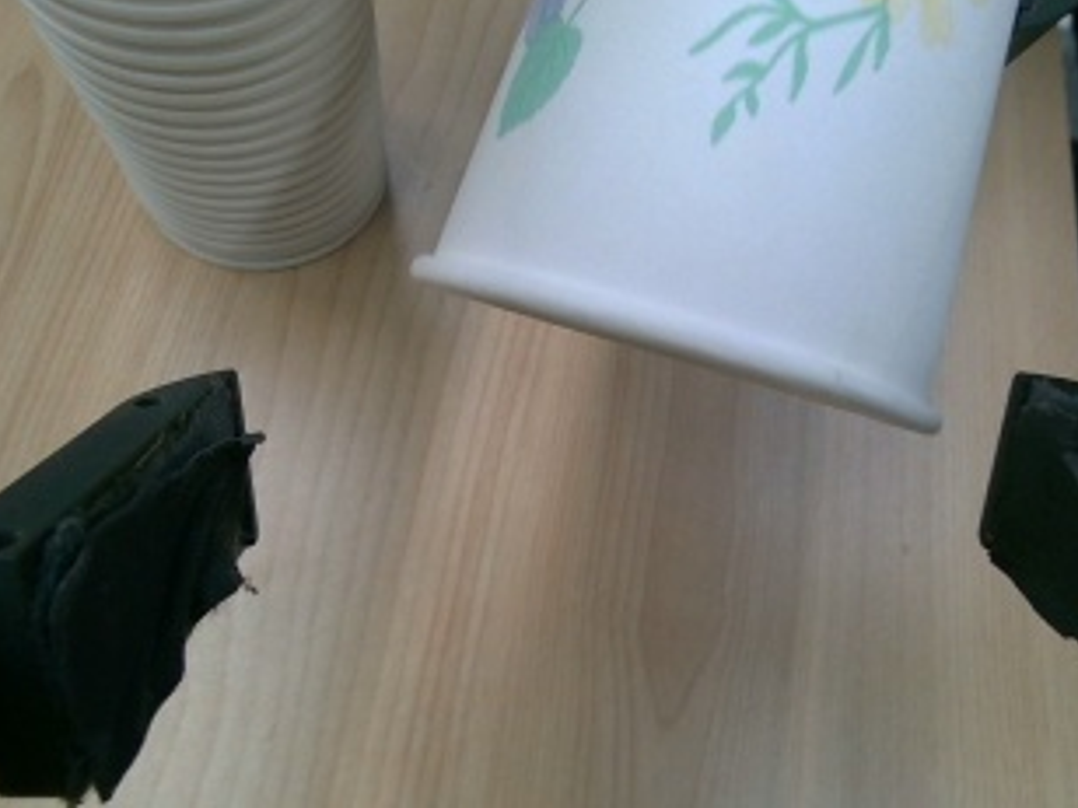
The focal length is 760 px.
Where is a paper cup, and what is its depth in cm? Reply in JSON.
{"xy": [712, 208], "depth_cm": 7.1}
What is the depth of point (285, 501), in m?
0.199
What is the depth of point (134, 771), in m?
0.173
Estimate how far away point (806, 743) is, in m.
0.194
